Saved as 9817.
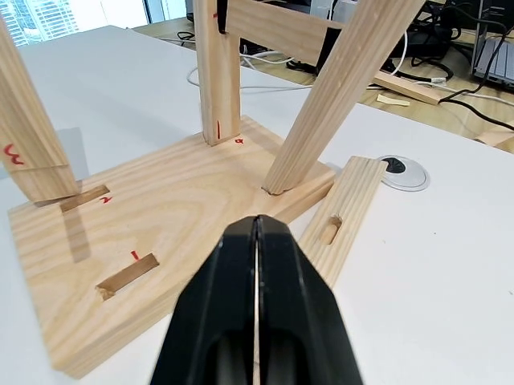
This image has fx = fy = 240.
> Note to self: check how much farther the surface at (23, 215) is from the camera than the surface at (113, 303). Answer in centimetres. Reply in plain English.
It's 4.1 cm deeper.
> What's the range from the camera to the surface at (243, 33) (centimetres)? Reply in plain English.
Depth: 17.5 cm.
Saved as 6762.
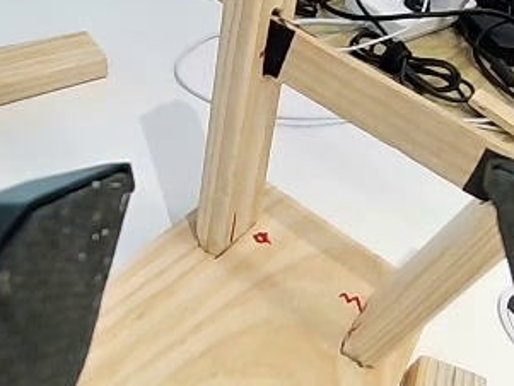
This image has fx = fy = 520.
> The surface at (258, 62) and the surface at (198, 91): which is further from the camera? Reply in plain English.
My answer is the surface at (198, 91).
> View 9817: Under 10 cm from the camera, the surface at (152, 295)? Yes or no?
No
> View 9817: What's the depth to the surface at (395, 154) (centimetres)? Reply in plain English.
Depth: 28.3 cm.
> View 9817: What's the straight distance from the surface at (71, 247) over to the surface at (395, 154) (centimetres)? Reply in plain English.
Best guess: 32.2 cm.
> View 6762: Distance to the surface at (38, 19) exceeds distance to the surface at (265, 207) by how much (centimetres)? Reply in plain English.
12.4 cm more distance.
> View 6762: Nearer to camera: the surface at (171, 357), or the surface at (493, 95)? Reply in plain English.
It looks like the surface at (171, 357) is nearer.
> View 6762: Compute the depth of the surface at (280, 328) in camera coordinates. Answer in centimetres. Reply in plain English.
Around 25.0 cm.
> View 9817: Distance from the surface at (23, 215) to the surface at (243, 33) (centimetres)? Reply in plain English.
They're about 21.4 cm apart.
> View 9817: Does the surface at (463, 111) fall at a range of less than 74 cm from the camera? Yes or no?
Yes
